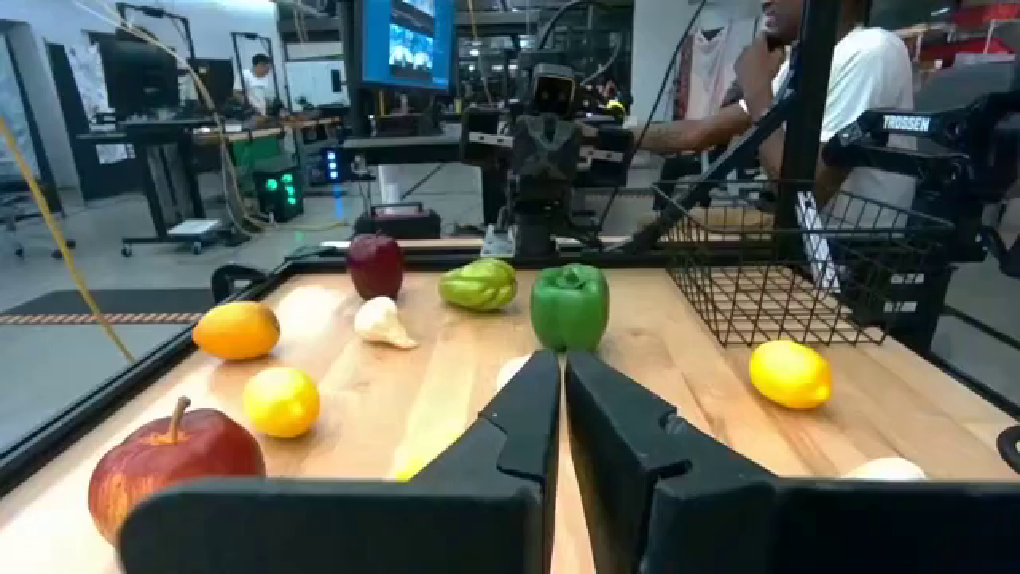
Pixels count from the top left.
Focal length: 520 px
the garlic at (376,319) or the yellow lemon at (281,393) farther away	the garlic
